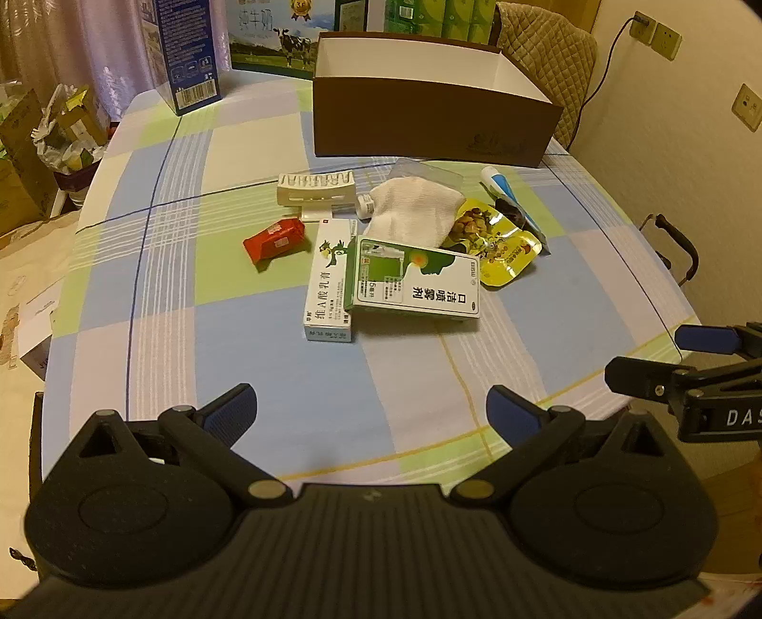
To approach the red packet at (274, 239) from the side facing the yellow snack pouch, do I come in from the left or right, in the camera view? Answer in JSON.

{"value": "right"}

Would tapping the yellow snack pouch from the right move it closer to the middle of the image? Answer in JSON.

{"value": "yes"}

